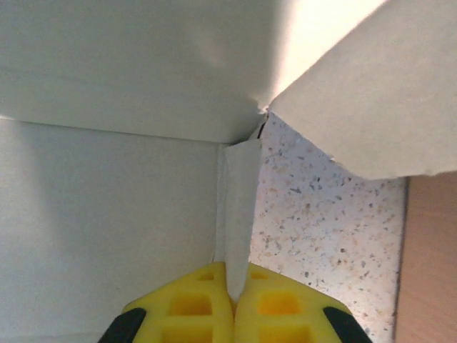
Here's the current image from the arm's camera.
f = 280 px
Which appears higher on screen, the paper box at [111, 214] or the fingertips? The paper box at [111, 214]
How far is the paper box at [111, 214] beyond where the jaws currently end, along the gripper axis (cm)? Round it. 2 cm
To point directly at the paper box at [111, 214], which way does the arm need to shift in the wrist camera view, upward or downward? Up
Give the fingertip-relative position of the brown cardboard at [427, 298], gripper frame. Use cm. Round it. 9 cm right, 3 cm down and 2 cm forward
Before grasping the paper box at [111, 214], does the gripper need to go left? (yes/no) Yes
